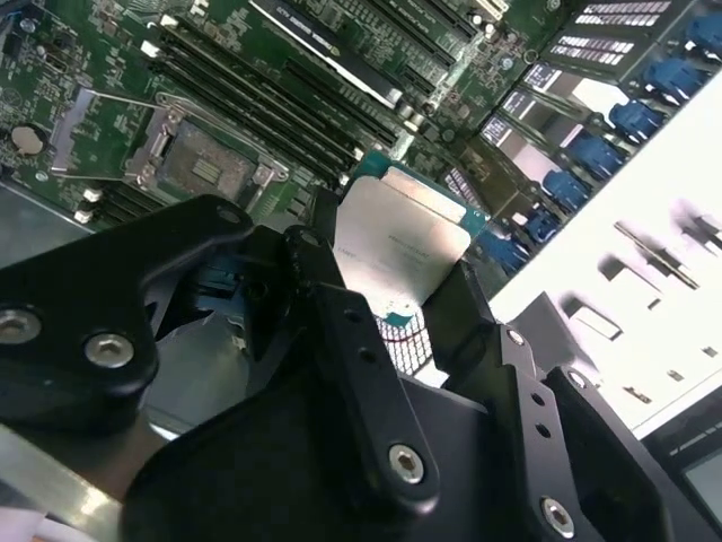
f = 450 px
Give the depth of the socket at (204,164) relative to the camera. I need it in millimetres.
326
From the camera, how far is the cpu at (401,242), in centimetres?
14.2
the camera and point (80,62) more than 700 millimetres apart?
nope
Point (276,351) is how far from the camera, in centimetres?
9.6
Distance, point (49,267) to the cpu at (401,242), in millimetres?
96
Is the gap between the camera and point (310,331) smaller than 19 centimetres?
yep
